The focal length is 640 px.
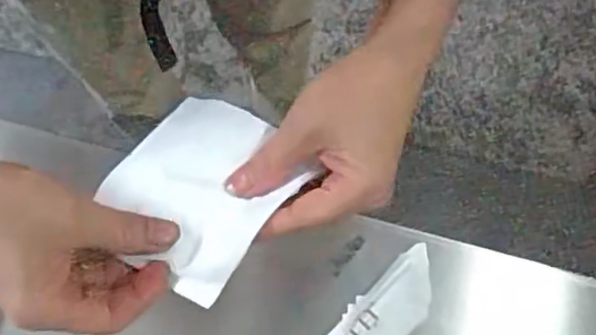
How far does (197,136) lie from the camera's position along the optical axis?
395 mm

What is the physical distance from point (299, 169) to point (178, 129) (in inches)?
3.46

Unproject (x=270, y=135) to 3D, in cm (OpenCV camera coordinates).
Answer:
(-1.7, -1.9, 38.0)

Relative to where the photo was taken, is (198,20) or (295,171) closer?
(295,171)

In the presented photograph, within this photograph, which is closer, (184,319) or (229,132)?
(229,132)

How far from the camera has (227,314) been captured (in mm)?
646

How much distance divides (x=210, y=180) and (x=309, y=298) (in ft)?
0.791

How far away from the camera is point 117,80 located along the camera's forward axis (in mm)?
895

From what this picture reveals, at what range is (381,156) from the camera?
1.150 feet

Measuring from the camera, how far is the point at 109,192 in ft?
1.261

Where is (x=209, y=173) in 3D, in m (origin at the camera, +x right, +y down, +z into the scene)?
(-0.054, 0.004, 0.384)

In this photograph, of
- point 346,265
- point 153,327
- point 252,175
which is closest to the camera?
point 252,175

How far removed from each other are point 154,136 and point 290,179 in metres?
0.097

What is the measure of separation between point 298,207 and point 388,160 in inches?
2.18

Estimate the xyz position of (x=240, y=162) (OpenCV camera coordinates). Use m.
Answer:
(-0.034, -0.003, 0.382)

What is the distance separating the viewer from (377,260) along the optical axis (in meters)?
0.567

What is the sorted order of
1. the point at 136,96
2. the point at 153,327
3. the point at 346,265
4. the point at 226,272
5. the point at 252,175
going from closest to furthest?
1. the point at 226,272
2. the point at 252,175
3. the point at 346,265
4. the point at 153,327
5. the point at 136,96

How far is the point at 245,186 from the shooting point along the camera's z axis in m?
0.369

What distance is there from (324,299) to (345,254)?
0.148ft

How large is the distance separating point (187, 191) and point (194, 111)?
53 mm

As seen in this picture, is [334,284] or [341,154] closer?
[341,154]

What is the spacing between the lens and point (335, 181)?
1.146 ft

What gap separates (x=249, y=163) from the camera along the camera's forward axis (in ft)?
1.221
